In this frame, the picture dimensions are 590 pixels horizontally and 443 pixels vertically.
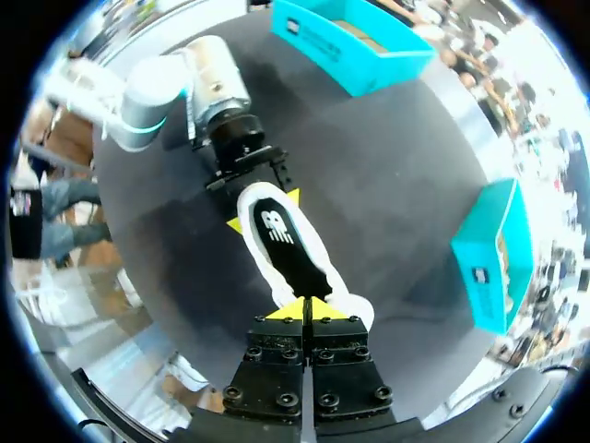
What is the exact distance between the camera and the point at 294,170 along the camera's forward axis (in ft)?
1.112

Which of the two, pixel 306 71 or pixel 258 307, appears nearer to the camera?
pixel 258 307

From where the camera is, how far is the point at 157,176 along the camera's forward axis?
297 mm

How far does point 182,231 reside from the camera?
0.302 metres

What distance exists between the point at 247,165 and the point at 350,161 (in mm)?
198

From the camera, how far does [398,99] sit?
15.31 inches

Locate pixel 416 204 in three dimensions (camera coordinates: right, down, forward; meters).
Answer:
(0.234, -0.049, 0.373)

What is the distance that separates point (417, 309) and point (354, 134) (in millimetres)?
408

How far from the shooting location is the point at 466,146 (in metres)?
0.423

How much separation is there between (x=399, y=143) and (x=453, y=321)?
0.494 meters

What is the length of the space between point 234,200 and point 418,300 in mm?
432

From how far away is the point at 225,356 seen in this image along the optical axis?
0.972 ft

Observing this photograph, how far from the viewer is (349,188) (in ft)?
1.155

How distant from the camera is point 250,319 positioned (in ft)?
1.021

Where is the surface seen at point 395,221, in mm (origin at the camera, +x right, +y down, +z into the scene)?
(177, -12, 363)

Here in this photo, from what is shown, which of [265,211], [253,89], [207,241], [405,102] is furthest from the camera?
[405,102]

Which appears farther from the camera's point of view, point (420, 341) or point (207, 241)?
point (420, 341)

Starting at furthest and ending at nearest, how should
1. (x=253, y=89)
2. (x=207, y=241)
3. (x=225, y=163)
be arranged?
(x=253, y=89)
(x=207, y=241)
(x=225, y=163)

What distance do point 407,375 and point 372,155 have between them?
556mm

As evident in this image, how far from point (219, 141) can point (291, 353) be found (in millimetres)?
219

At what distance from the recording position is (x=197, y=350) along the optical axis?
288mm

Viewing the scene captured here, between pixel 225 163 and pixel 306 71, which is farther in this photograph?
pixel 306 71

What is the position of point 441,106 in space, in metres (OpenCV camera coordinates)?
(0.422, -0.382, 0.418)
